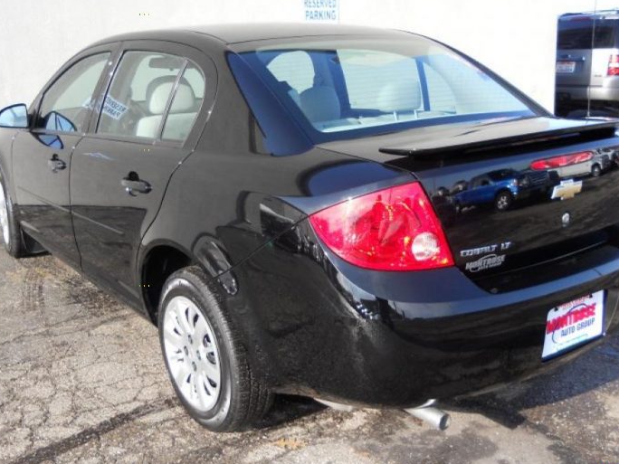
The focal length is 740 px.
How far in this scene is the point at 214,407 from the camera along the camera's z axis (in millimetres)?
2936

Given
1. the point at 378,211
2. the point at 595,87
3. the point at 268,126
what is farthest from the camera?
the point at 595,87

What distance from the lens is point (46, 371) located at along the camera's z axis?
12.1 feet

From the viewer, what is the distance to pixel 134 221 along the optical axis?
3296 millimetres

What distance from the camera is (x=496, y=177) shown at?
247 cm

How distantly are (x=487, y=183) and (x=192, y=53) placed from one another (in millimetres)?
1521

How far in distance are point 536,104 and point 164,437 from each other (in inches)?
89.6

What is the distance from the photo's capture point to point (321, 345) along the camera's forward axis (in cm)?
245

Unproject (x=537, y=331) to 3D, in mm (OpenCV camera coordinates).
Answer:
(785, 343, 2520)

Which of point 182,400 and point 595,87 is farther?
point 595,87

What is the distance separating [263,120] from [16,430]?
170 centimetres

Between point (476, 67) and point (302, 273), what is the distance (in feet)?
6.01

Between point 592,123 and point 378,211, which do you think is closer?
point 378,211

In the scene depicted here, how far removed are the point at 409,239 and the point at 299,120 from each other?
71 centimetres

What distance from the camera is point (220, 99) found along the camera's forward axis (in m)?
2.98

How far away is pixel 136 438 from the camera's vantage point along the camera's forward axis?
3.05 meters

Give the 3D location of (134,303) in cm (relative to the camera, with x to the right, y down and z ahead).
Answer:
(-84, 34, 354)

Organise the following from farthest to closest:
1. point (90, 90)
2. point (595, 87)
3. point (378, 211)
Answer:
point (595, 87) > point (90, 90) > point (378, 211)

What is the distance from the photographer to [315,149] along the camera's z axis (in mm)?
2624

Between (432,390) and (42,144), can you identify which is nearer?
(432,390)

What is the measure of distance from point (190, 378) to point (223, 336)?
1.49ft

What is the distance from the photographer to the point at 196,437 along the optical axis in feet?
10.0

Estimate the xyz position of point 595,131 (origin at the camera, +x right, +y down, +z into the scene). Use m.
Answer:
(1.10, -0.39, 2.83)
